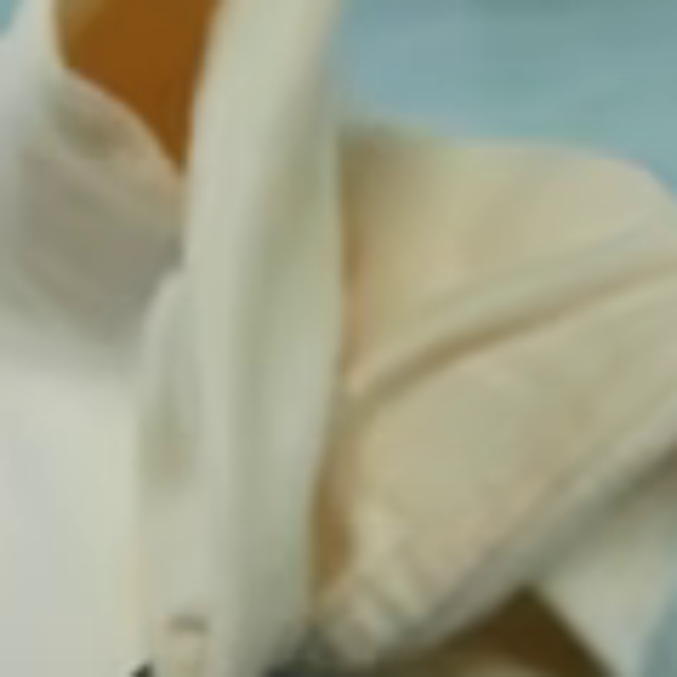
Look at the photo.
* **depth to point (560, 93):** 21.2cm
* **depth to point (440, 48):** 22.2cm
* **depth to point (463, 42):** 22.0cm
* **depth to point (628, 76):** 20.6cm
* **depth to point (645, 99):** 20.4cm
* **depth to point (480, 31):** 21.8cm
